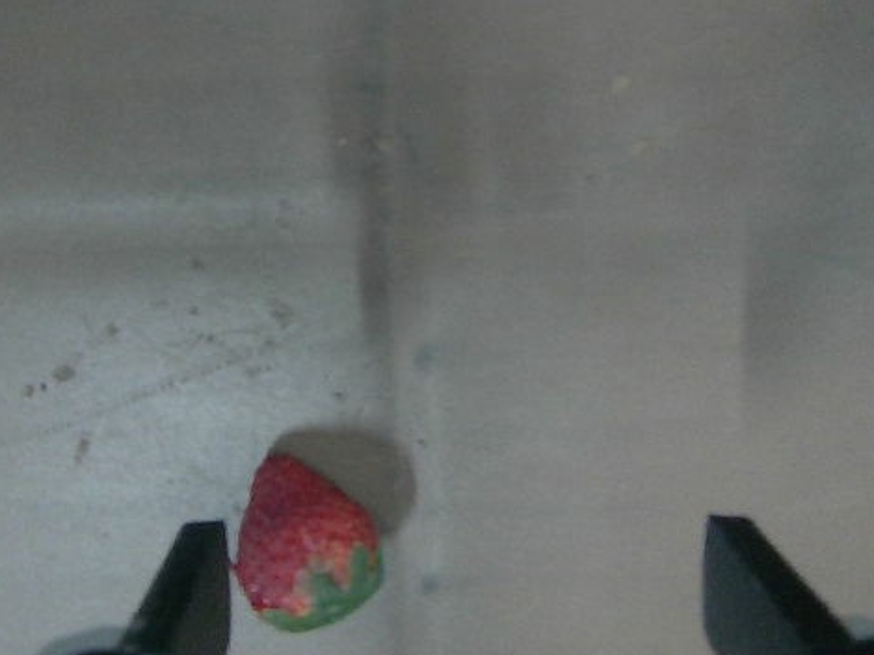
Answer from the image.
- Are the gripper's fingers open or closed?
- Open, spread wide apart
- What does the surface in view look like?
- It is a dull grey, flat surface with dark specks and smudges.
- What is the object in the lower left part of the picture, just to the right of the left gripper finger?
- It is a red strawberry with a green top.
- Looking down from my wrist, is the strawberry at pixel (304, 546) off to my left?
- yes
- What is the forward (approach-axis) distance from the jaw tips to the strawberry at pixel (304, 546) in metres?
- around 0.024 m
